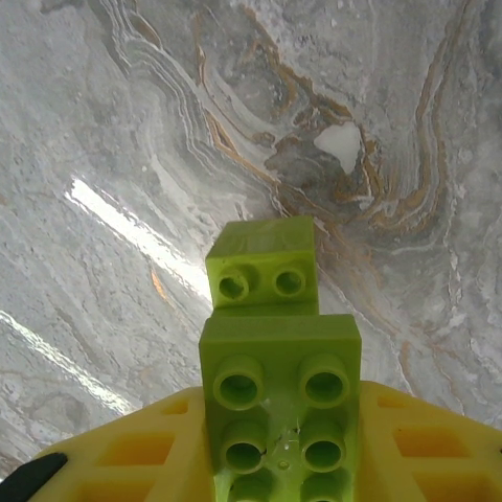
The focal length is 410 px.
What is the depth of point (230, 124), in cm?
17.7
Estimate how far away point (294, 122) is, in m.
0.17
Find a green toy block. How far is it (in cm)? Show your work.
Pixel: (279, 375)
Opposite edges: (205, 408), (357, 408)
Span in the image = 357 − 205 = 152 px
True span ≈ 3.0 cm
Depth = focal length × true span ÷ span in the image = 410 × 3.0 ÷ 152 = 8.1 cm
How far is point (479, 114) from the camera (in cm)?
17.0
